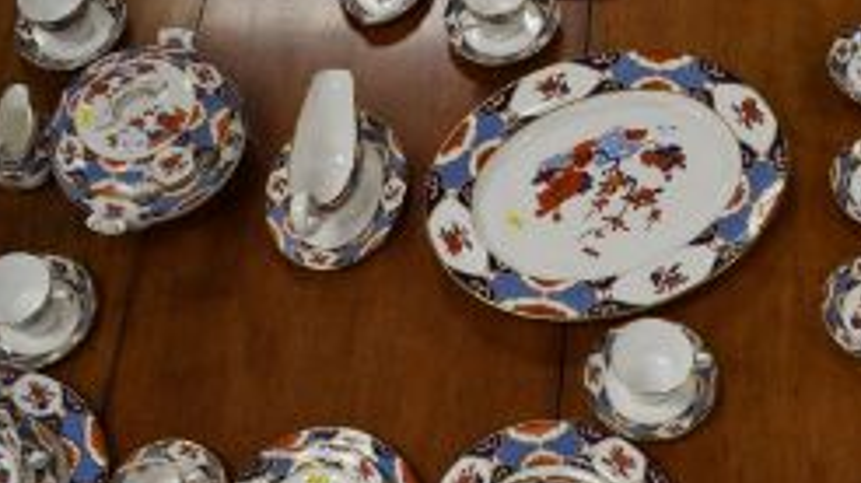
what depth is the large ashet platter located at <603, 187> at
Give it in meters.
Close to 1.60 m.
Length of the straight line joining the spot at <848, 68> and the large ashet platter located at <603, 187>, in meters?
It's about 0.31 m.
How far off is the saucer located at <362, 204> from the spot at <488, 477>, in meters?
Roughly 0.34 m.
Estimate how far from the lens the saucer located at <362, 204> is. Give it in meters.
About 1.58 m.
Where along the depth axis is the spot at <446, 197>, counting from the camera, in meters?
Roughly 1.59 m.
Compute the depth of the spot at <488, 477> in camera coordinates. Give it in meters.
That's 1.45 m.
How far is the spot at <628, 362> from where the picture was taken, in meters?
The spot at <628, 362> sits about 1.47 m away.
